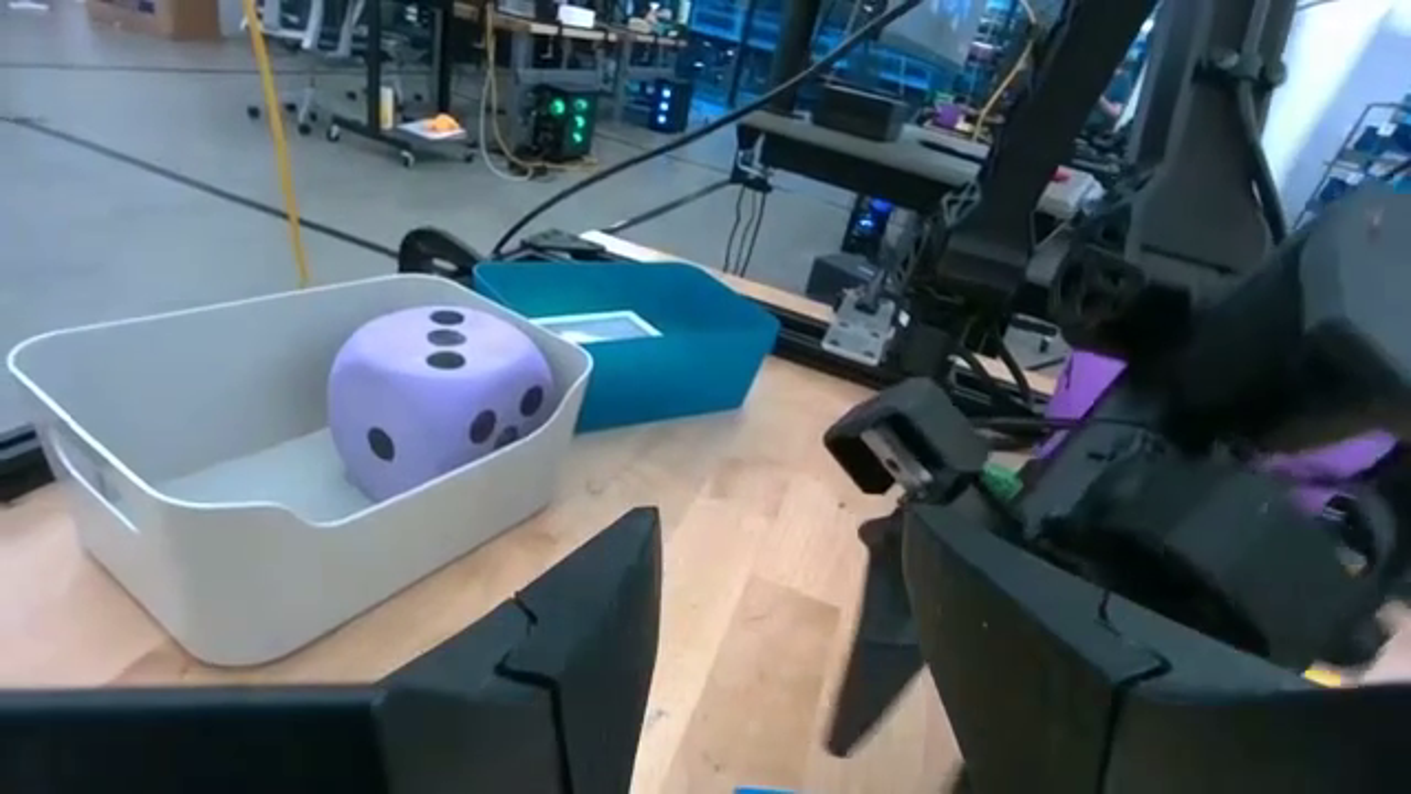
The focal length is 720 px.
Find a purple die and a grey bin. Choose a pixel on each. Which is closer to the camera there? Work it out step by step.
Purple die: at (444, 398), depth ≈ 31.0 cm
Grey bin: at (179, 554), depth ≈ 22.4 cm
Comparison: 22.4 < 31.0
Answer: grey bin
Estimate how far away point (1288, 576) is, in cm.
17.6
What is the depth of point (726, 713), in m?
0.287
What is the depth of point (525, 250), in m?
0.668
